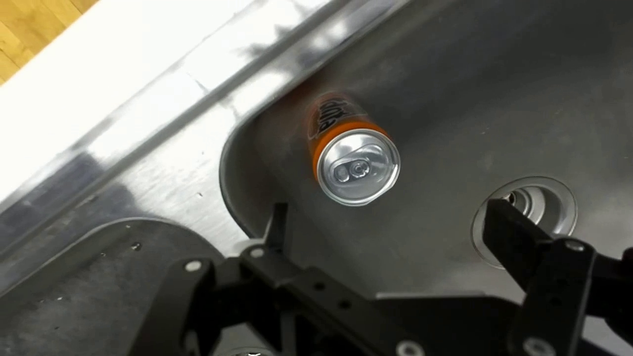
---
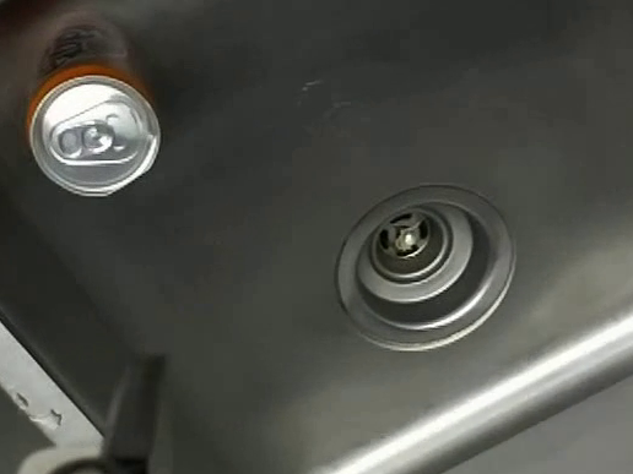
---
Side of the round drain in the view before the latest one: right.
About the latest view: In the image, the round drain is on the right.
